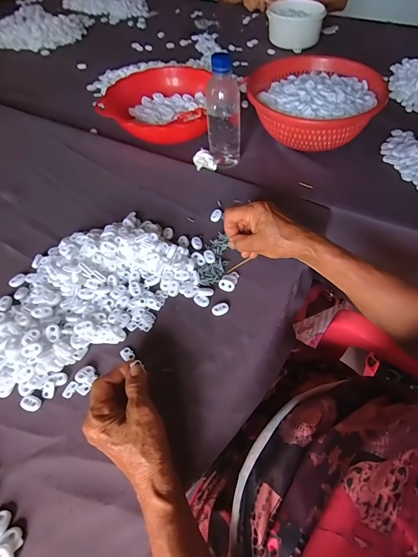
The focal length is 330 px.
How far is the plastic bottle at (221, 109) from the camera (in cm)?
57.7
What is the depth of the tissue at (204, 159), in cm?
61.3
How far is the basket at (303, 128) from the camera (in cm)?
65.2
